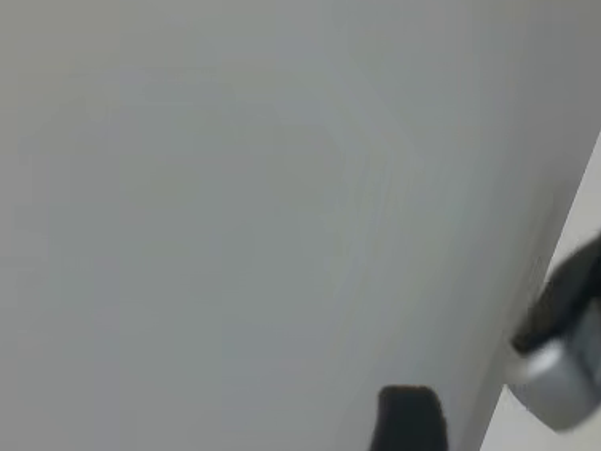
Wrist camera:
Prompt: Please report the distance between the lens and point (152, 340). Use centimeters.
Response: 68.4 cm.

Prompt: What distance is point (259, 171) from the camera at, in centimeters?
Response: 76.6 cm.

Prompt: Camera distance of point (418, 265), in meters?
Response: 0.879 m.

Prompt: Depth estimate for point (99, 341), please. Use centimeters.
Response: 65.7 cm.

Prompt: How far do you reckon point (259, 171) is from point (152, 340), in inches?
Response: 6.4 in.

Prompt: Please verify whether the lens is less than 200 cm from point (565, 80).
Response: Yes.

